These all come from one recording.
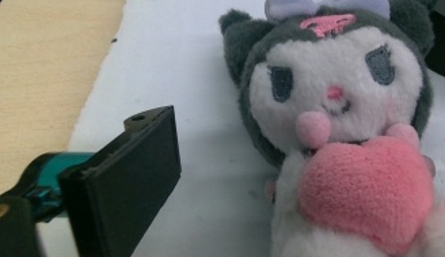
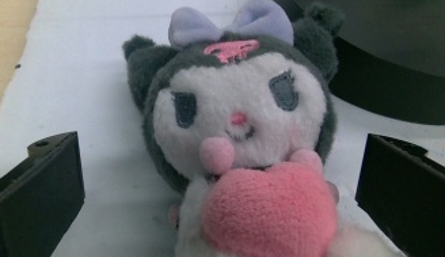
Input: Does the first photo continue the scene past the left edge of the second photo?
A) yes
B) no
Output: A)
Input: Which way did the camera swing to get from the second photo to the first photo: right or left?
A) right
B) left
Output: B)
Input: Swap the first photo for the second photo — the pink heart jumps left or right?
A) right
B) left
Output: B)
